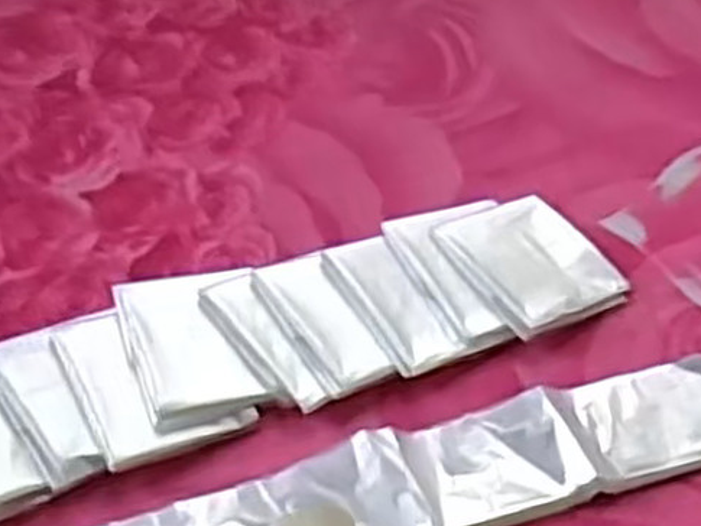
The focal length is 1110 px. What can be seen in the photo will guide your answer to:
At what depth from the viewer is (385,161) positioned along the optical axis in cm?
61.2

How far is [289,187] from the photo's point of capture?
1.983ft

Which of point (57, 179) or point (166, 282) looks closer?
point (166, 282)

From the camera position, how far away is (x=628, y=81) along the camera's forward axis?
2.131 feet

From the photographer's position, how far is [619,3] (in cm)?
69.7

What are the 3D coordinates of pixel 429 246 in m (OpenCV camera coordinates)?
(0.039, -0.008, 0.547)

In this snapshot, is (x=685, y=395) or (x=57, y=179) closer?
(x=685, y=395)

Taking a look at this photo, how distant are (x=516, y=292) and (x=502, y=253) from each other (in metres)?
0.029

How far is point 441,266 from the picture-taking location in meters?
0.536

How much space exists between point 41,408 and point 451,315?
180 millimetres

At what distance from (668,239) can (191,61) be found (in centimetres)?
30.3

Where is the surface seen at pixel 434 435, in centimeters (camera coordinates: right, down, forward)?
(3.6, 7.3, 46.9)

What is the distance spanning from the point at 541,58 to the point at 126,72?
0.241 meters

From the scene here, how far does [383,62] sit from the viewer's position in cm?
67.5

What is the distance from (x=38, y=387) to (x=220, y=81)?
236 mm

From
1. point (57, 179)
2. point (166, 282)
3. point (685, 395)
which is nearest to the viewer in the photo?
point (685, 395)

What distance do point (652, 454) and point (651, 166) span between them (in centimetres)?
19.5

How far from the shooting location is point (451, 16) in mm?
702

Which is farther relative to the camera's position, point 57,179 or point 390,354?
point 57,179

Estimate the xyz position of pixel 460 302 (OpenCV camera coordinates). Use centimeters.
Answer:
(5.1, 1.9, 51.8)

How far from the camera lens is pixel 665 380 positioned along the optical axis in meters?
0.481

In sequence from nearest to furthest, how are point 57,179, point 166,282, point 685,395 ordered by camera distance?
1. point 685,395
2. point 166,282
3. point 57,179

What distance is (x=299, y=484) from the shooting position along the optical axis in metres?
0.464
